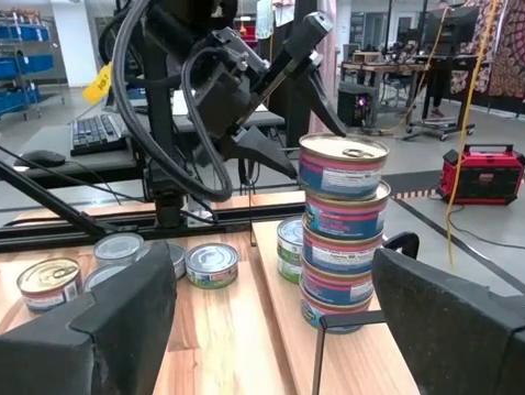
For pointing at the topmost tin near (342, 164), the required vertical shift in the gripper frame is down.
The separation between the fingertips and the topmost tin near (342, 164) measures 23 cm.
